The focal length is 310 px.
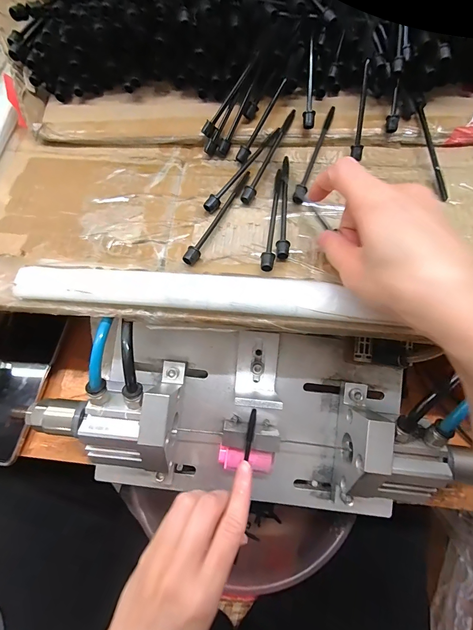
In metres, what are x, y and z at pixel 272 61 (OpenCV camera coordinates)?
(0.030, -0.209, 0.258)

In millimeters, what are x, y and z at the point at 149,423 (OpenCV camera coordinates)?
(-64, 79, 228)

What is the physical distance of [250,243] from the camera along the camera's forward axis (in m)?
0.250

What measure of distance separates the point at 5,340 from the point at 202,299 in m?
0.292

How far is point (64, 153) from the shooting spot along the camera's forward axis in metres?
0.295

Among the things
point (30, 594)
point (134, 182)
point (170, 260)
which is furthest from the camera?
point (30, 594)

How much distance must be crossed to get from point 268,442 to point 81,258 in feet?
0.698

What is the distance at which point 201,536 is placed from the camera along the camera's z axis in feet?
0.676

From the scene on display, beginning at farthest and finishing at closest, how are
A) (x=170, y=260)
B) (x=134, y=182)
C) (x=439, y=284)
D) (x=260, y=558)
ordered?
1. (x=260, y=558)
2. (x=134, y=182)
3. (x=170, y=260)
4. (x=439, y=284)

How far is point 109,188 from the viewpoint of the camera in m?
0.272

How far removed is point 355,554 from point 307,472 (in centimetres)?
22.7

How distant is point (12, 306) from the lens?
0.771 feet

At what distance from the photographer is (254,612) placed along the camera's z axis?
41.6 centimetres

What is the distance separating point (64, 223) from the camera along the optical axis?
0.263m

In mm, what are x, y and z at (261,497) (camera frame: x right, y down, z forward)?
(23, 169, 289)

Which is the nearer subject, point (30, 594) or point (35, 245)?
point (35, 245)

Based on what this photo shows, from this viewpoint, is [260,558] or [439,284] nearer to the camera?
[439,284]

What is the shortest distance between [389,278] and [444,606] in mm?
764

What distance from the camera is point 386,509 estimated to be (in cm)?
28.7

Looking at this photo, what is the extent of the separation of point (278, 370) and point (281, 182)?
0.168 meters

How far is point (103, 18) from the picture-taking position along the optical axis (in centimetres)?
24.0

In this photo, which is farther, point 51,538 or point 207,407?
point 51,538
